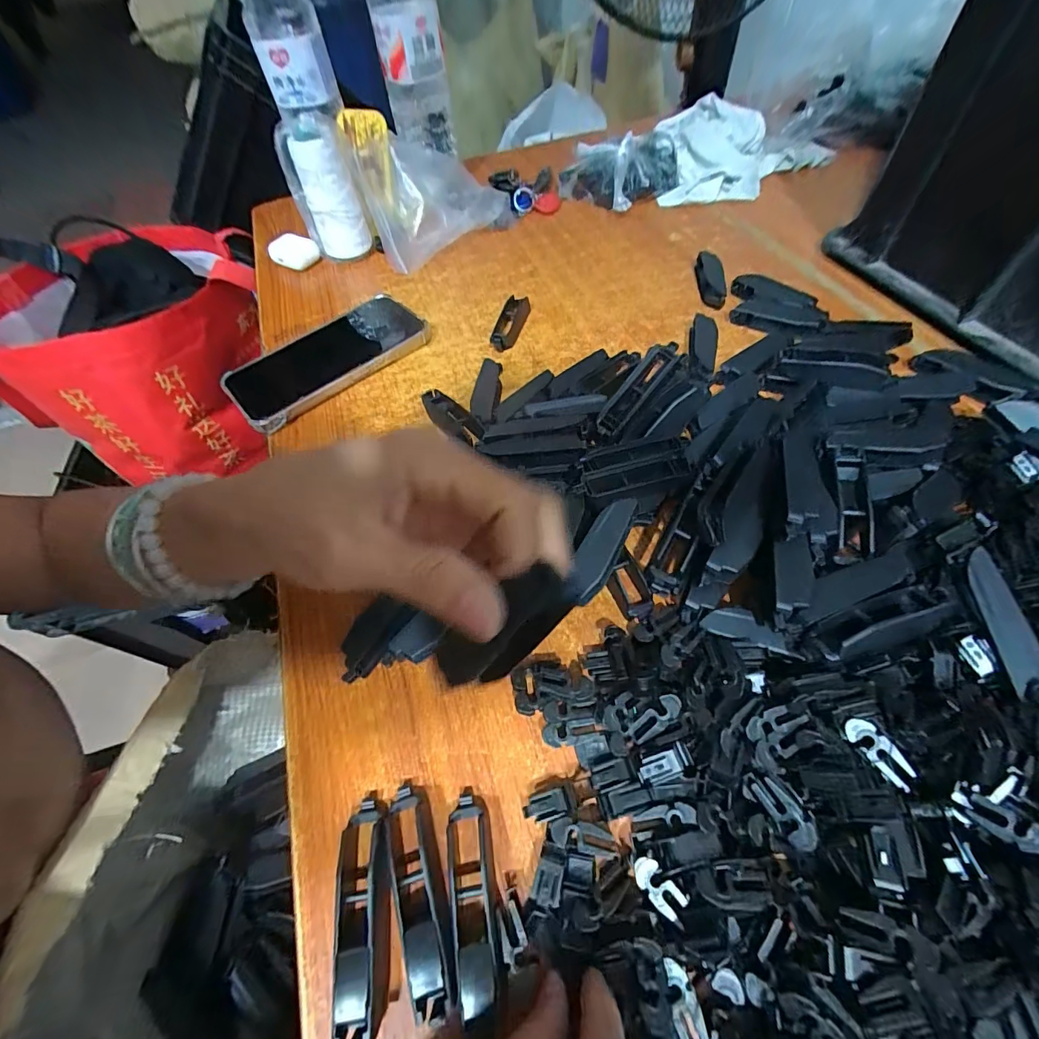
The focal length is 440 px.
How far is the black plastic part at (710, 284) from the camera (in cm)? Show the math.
Opposite edges: (705, 250), (715, 310)
True size ~ 5.6 cm
Size in pixels = sqrt((715 - 705)**2 + (310 - 250)**2) = 61 px
Depth = focal length * true size / size in pixels = 440 * 5.6 / 61 = 40.4 cm
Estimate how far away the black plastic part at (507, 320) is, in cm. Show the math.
Opposite edges: (523, 296), (499, 352)
True size ~ 5.4 cm
Size in pixels = sqrt((523 - 499)**2 + (352 - 296)**2) = 61 px
Depth = focal length * true size / size in pixels = 440 * 5.4 / 61 = 39.0 cm
